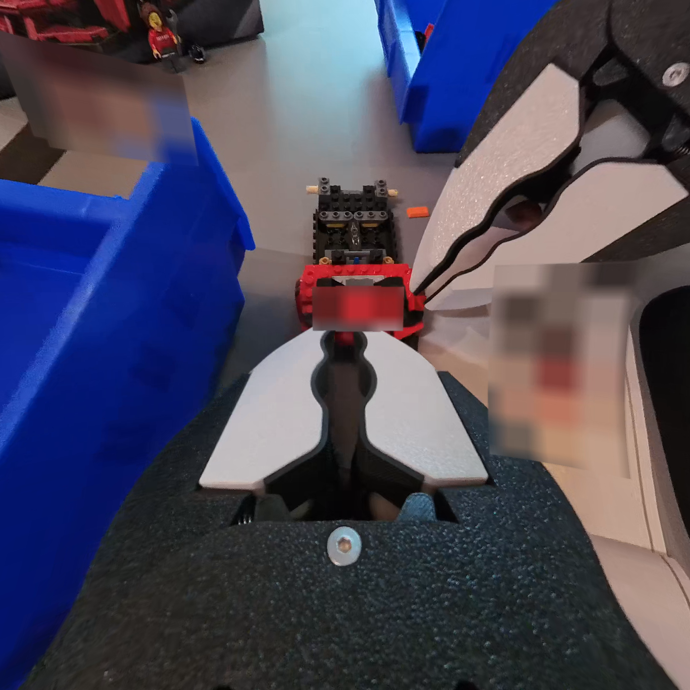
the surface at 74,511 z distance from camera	69 mm
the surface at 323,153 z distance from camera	238 mm
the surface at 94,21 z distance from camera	239 mm
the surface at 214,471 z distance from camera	66 mm
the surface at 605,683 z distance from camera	36 mm
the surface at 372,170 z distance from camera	231 mm
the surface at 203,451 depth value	71 mm
